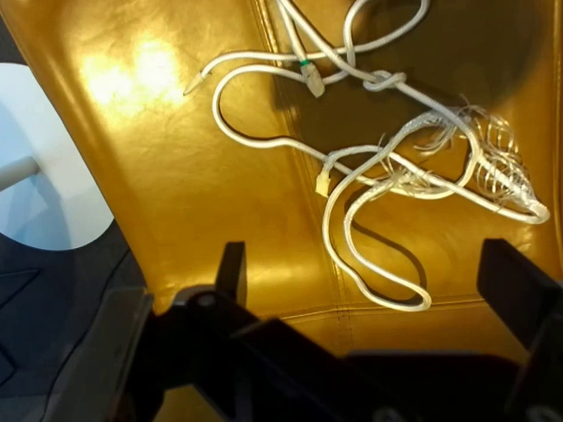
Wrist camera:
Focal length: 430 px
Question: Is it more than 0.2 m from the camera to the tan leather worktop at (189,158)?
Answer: Yes.

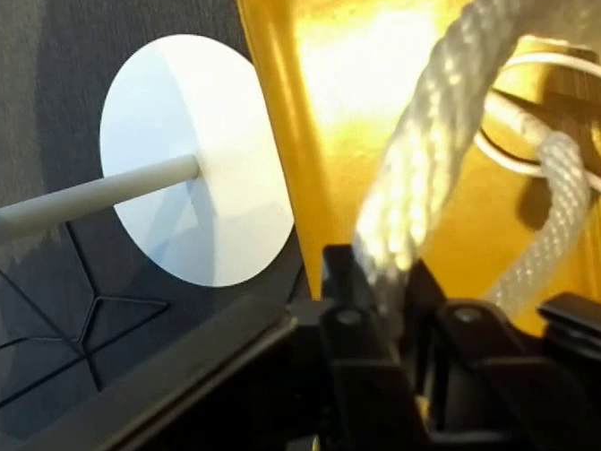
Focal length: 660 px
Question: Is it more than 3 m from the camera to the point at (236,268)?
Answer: No.

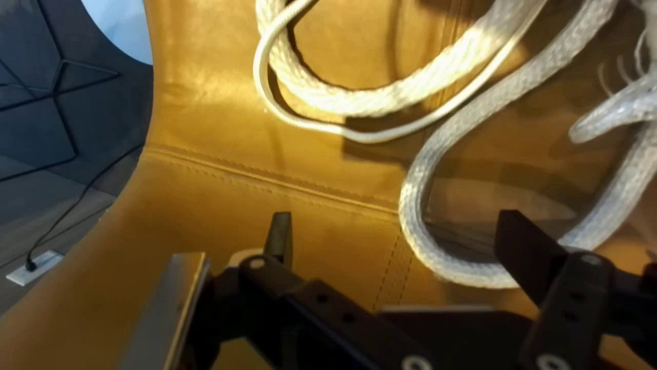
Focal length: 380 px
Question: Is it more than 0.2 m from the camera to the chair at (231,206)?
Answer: Yes.

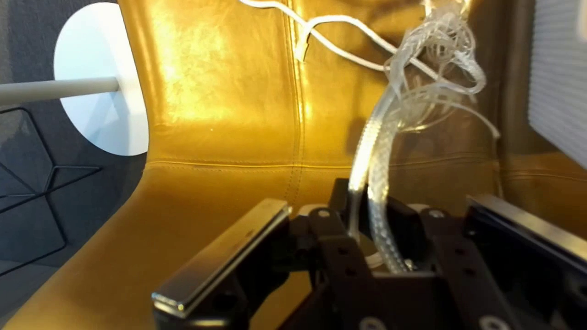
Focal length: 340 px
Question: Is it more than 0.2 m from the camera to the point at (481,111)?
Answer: Yes.

